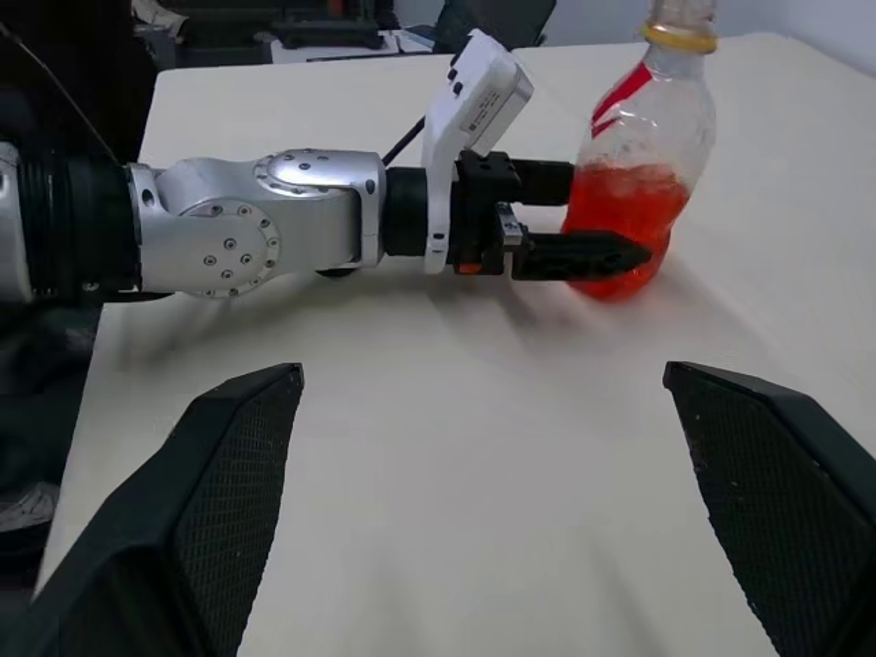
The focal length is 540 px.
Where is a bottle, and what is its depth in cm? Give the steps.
Position in the image: (643, 158)
Edge pixels: (591, 128), (704, 166)
Size in the image = √((704 - 591)² + (166 - 128)²) = 119 px
Physical size ≈ 6.1 cm
Distance from the camera = focal length × physical size / size in the image = 540 × 6.1 / 119 = 27.7 cm
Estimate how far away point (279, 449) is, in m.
0.090
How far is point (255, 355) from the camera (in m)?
0.291
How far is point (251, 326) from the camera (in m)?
0.305
